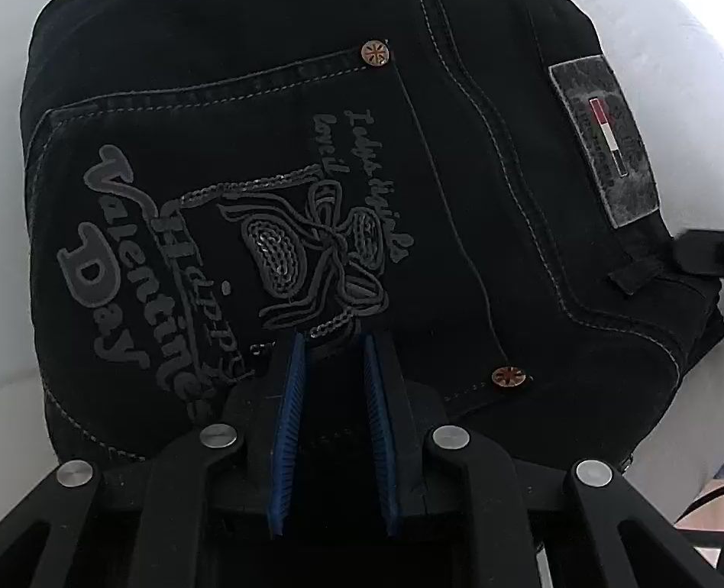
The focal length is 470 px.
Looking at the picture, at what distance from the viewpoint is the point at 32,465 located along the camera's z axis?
0.16 meters

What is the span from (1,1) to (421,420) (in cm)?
43.7

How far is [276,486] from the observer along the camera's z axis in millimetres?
71

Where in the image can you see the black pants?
(286,208)

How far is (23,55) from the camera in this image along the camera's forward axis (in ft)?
0.77

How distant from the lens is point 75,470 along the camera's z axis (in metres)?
0.07

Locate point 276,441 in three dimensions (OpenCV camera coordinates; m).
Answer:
(-0.015, 0.026, 0.080)

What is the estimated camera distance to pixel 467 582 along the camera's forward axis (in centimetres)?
5.2

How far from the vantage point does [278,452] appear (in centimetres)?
7.8

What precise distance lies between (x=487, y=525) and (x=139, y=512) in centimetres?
5.3

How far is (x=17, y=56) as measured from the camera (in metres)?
0.23

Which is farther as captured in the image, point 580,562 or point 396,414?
point 396,414

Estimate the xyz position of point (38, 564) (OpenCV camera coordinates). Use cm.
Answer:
(-4.6, 4.3, 5.0)

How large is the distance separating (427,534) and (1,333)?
209 millimetres

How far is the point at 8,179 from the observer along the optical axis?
20.3 cm

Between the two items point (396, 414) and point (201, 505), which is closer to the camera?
point (201, 505)
